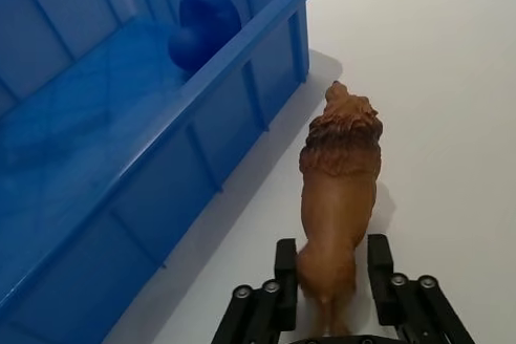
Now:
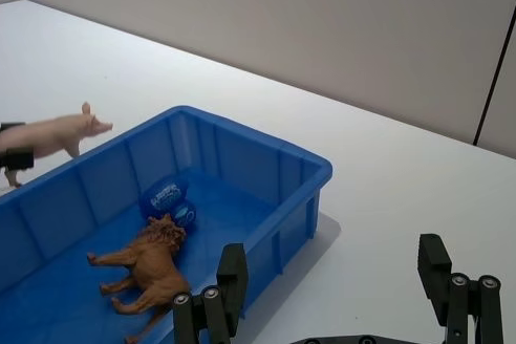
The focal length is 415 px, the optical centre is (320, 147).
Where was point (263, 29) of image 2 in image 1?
out of view
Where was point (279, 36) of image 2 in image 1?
out of view
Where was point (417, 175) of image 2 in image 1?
out of view
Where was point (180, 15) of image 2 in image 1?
out of view
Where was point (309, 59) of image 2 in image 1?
out of view
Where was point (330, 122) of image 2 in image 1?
out of view
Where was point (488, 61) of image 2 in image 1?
out of view
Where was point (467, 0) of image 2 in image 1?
out of view
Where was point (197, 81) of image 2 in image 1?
out of view
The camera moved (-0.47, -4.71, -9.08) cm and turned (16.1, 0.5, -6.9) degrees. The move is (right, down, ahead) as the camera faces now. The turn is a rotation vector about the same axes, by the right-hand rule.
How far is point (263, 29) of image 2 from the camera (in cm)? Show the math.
In image 1: out of view, so can't triangulate
Depth ≈ 60.1 cm
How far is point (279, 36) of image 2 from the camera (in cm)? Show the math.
In image 1: out of view, so can't triangulate
Depth ≈ 59.2 cm
